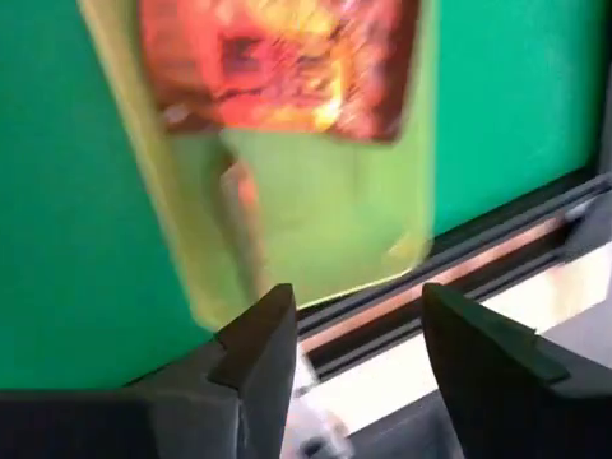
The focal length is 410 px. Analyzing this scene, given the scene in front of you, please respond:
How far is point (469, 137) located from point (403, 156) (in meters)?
0.061

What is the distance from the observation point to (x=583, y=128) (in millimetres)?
325

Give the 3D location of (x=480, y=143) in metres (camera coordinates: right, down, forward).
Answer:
(0.128, -0.063, 0.299)

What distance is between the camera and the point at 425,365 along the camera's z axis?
0.414 m

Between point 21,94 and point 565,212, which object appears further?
point 565,212

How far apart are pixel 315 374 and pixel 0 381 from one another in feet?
0.725

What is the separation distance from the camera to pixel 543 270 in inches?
15.14

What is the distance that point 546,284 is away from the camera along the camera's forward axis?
0.408m

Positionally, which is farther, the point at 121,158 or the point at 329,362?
the point at 329,362

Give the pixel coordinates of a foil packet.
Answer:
(276, 58)

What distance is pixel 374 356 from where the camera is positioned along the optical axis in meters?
0.361

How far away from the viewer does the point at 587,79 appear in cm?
30.1

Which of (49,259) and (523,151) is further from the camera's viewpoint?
(523,151)

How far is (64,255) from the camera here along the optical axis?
25.0cm

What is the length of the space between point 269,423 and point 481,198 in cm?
29.4

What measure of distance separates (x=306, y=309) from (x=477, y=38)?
21.7 centimetres

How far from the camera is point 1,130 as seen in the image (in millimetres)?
208

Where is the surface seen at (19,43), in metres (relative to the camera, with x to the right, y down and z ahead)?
(-0.130, -0.084, 0.193)
